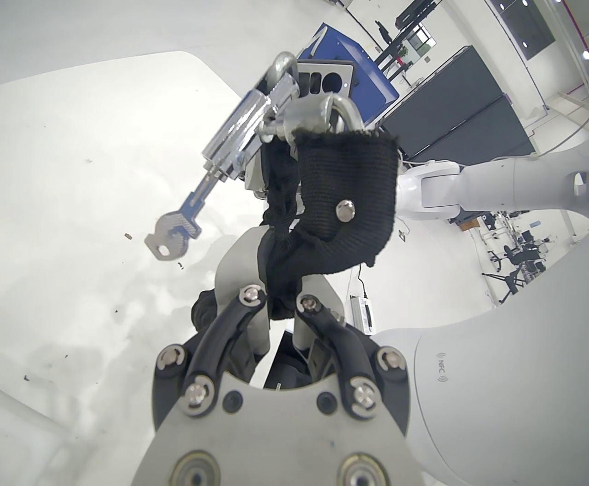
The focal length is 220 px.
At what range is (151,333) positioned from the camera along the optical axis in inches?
10.80

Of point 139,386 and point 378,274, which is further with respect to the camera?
point 378,274

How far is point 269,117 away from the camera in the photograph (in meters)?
0.101

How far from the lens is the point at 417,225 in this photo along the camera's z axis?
298.2cm

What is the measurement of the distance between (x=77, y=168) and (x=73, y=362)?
263 mm

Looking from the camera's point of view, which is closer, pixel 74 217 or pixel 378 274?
pixel 74 217

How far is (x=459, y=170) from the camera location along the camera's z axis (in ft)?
1.282

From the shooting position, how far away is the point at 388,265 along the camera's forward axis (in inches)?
80.35

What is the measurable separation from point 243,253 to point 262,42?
344.8 cm

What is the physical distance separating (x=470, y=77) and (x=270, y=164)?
437.1 centimetres

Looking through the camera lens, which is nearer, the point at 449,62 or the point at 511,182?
the point at 511,182

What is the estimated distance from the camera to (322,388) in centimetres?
6.3

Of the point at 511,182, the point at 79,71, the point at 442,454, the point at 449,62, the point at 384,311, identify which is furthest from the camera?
the point at 449,62

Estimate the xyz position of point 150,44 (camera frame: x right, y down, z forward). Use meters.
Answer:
(-0.894, -1.378, 1.382)

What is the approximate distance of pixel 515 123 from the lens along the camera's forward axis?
2791 millimetres

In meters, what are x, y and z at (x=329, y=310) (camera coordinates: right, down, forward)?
(0.020, 0.027, 0.091)

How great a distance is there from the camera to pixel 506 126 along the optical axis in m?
2.867

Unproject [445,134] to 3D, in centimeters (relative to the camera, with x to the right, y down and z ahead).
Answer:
(258.7, -177.8, 331.7)

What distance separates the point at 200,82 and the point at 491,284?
17.916 feet

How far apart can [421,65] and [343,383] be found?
19.503ft

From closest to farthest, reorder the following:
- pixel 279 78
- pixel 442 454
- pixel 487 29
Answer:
pixel 279 78
pixel 442 454
pixel 487 29

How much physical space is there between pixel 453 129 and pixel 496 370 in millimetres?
4317

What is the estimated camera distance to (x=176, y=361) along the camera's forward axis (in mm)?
69
